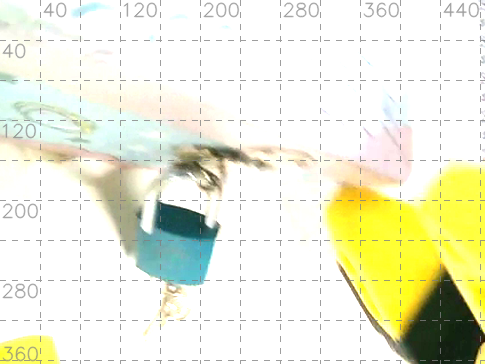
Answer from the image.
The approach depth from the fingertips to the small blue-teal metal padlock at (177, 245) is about 4.5 centimetres.
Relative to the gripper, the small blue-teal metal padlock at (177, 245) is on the left.
